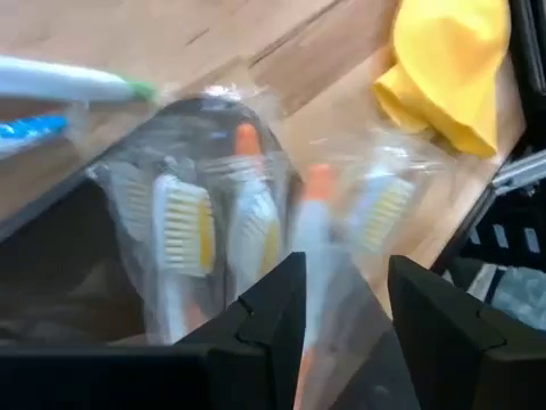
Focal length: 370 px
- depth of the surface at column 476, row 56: 27.1 centimeters
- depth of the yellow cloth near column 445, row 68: 26.9 centimeters
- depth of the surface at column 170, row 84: 18.3 centimeters
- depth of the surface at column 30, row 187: 15.5 centimeters
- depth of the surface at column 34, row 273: 15.7 centimeters
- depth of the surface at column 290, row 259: 9.8 centimeters
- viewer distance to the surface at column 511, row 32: 36.6 centimeters
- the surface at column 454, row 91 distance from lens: 27.5 centimeters
